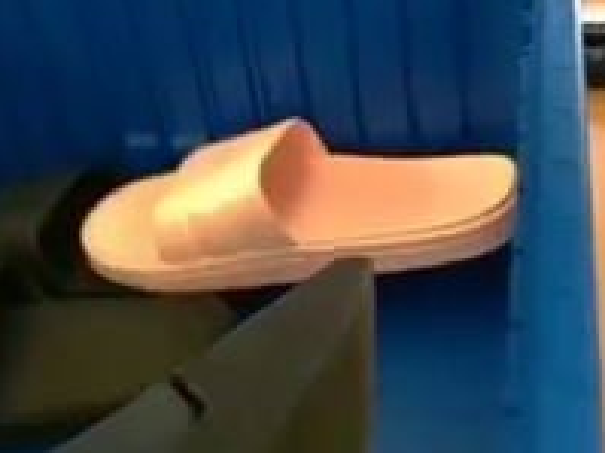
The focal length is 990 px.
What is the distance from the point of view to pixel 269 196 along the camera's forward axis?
20.92 inches

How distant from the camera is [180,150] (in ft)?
2.00

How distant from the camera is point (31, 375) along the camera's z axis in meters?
0.53

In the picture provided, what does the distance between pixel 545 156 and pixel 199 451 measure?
26.3 cm

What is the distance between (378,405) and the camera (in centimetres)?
49.7

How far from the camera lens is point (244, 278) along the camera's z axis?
536 mm

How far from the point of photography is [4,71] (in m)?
0.60

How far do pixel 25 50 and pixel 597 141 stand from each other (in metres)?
0.38

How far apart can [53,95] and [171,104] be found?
0.07 meters

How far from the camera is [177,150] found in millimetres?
611

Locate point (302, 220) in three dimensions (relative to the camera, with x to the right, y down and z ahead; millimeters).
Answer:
(2, -4, 533)

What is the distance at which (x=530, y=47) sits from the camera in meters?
0.38

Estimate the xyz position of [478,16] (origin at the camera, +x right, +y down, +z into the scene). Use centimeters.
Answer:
(9.7, -11.5, 52.5)

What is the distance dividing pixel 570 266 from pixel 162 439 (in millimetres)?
219

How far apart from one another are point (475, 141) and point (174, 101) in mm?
179

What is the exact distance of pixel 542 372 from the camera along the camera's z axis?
242 millimetres

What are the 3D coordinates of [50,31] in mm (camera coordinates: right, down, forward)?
(-142, -113, 581)
